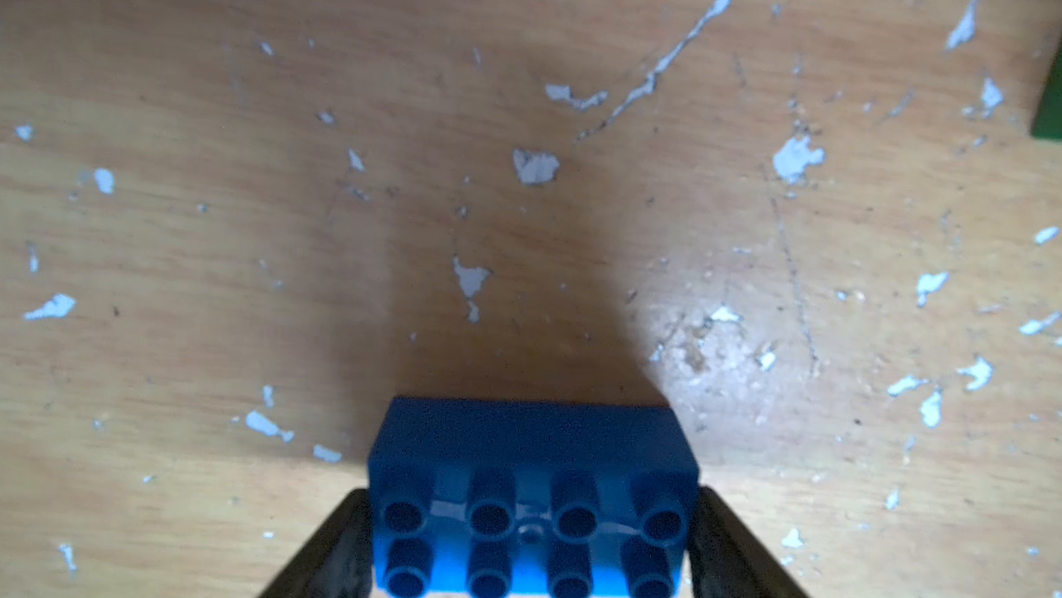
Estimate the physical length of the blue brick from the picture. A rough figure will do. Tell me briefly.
The true length of the blue brick, not its pixel size, is 6 centimetres.
